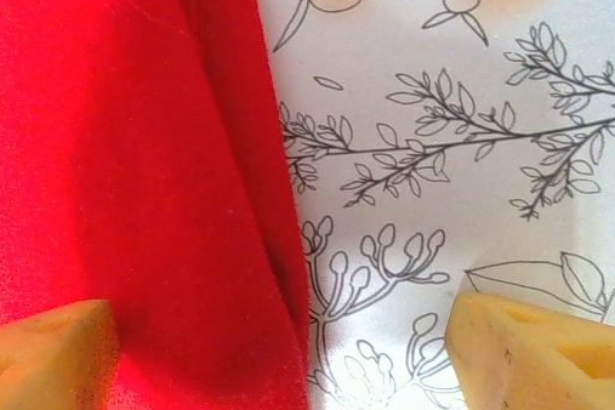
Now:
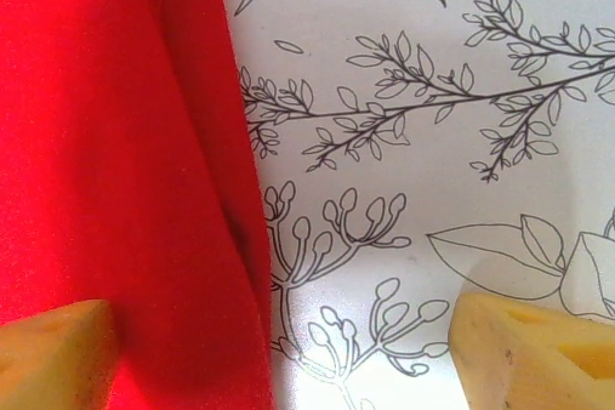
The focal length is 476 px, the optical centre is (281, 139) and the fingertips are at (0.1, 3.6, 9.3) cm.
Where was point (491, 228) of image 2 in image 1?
[531, 265]
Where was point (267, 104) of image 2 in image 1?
[305, 140]
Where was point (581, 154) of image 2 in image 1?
out of view
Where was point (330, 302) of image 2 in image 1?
[366, 336]
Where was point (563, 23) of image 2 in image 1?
[607, 63]
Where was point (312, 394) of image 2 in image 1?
out of view
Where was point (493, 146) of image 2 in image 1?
[533, 184]
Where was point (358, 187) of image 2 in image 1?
[396, 223]
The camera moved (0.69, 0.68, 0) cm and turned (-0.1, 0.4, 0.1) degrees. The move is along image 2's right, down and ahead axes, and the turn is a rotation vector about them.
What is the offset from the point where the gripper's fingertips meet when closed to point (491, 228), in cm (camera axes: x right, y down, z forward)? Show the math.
Same point in image 1: (531, 265)
Lens distortion: small
Without the rotation = (531, 265) rotated by (0.1, -0.4, -0.1) degrees = (527, 263)
Shift in x = 527 - 491 = 36 px
Pixels from centre = 527 - 281 = 246 px
Depth = (focal length × move right - pixels from centre × move ahead) / shift = (476 × 0.69 - 246 × 0) / 36 = (328.44 - 0) / 36 = 328.44 / 36 = 9.1 cm
Right of the camera = (x - centre x) × depth / focal length = (491 - 281) × 9.1 / 476 = 4.0 cm
Down from the camera = (y - centre y) × depth / focal length = (228 - 139) × 9.1 / 476 = 1.7 cm
Offset = (right, down, depth) - fingertips = (4.0, 1.7, 9.1) - (0.1, 3.6, 9.3) = (3.9, -1.9, -0.2) cm
If I closed now, would that point be between the fingertips? maybe
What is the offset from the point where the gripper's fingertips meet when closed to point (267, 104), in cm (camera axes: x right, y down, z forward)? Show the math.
Same point in image 1: (305, 140)
Lens distortion: small
Without the rotation = (305, 140) rotated by (0.1, -0.4, -0.1) degrees = (302, 139)
Shift in x = 302 - 267 = 35 px
Pixels from centre = 302 - 281 = 21 px
Depth = (focal length × move right - pixels from centre × move ahead) / shift = (476 × 0.69 - 21 × 0) / 35 = (328.44 - 0) / 35 = 328.44 / 35 = 9.4 cm
Right of the camera = (x - centre x) × depth / focal length = (267 - 281) × 9.4 / 476 = -0.3 cm
Down from the camera = (y - centre y) × depth / focal length = (104 - 139) × 9.4 / 476 = -0.7 cm
Offset = (right, down, depth) - fingertips = (-0.3, -0.7, 9.4) - (0.1, 3.6, 9.3) = (-0.4, -4.3, 0.1) cm
If I closed now, would that point be between the fingertips? no
